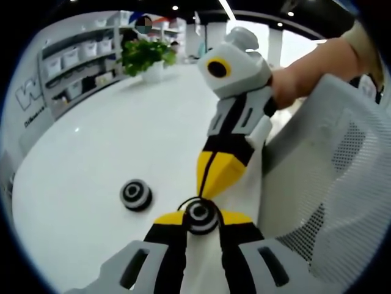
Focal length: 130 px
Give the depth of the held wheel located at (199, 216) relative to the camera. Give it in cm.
about 12.4 cm

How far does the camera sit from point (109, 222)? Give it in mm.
about 125 mm

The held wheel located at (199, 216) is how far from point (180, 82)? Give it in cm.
about 66.0 cm

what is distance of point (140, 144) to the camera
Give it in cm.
about 24.1 cm

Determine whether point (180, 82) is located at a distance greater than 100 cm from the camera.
no

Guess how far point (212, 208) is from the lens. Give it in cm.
about 13.1 cm

